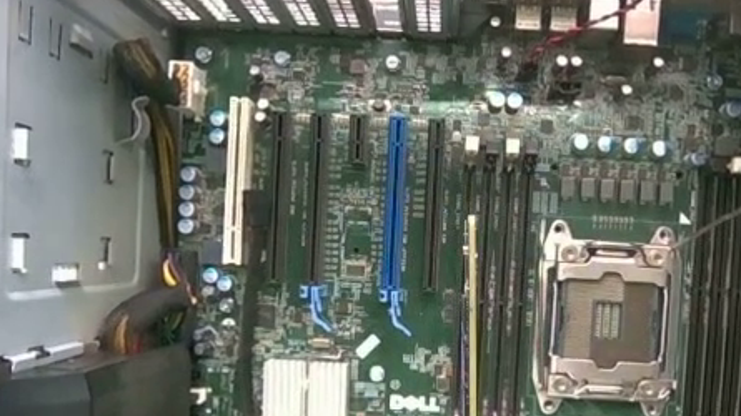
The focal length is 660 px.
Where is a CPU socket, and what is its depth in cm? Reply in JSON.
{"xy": [603, 321], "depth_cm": 34.8}
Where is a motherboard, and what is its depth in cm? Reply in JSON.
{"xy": [618, 172], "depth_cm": 34.7}
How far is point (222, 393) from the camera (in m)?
0.353
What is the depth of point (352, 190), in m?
0.348
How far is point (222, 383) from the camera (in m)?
0.353
